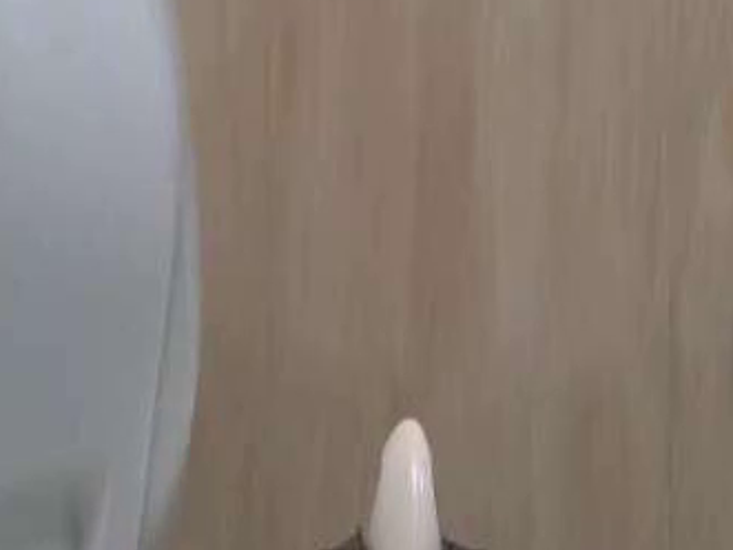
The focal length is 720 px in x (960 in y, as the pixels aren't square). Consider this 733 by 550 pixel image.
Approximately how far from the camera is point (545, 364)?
47.2 centimetres

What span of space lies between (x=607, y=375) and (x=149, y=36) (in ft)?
1.090

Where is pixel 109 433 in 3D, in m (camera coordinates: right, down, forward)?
(-0.076, 0.035, 0.208)

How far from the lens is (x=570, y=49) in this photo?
48.4 cm

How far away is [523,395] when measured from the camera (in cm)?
47.7

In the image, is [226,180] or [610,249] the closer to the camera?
[610,249]

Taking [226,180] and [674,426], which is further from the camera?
[226,180]

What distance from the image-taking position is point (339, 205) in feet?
1.781

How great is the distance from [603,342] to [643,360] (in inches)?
1.01

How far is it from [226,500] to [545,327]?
0.879 ft

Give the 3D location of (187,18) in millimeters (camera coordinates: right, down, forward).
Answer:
(-151, -159, 612)

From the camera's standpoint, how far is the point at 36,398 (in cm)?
18.7

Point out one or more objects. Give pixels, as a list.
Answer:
- toilet brush (406,504)

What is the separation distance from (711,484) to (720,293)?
0.087 metres

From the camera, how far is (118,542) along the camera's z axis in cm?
21.2

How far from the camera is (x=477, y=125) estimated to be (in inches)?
19.90

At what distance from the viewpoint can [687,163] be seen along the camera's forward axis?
449 millimetres
